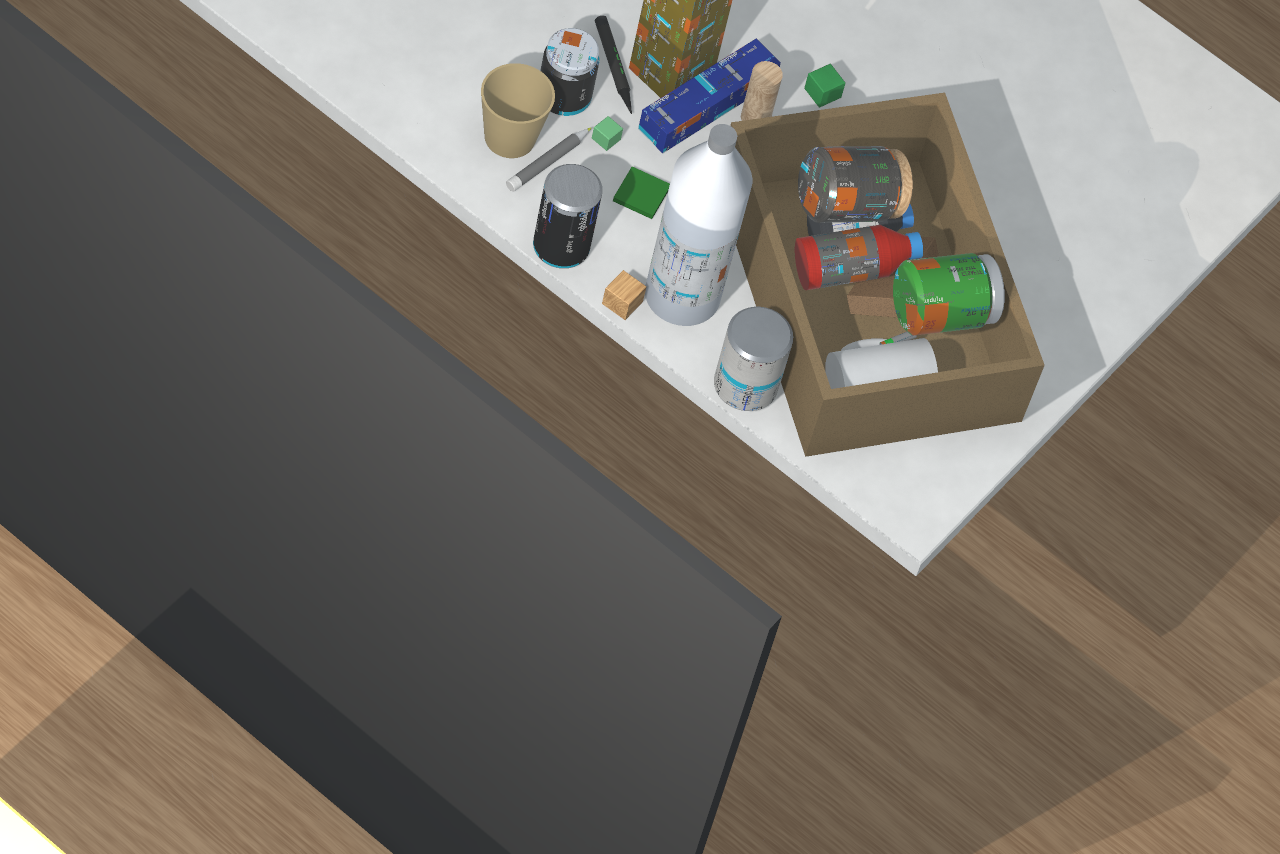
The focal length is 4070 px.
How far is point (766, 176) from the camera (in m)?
4.748
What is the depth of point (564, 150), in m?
4.734
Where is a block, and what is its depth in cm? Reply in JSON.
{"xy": [824, 85], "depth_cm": 481.0}
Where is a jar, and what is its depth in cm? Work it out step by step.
Pixel: (948, 293)
Opposite edges: (894, 299), (1003, 287)
Size in the image = sqrt((1003 - 894)**2 + (299 - 287)**2) = 110 px
True size ~ 12.3 cm
Distance from the camera = focal length * true size / size in the image = 4070 * 12.3 / 110 = 455.1 cm
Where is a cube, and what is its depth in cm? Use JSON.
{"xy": [607, 133], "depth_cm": 474.0}
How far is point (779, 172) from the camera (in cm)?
474.8
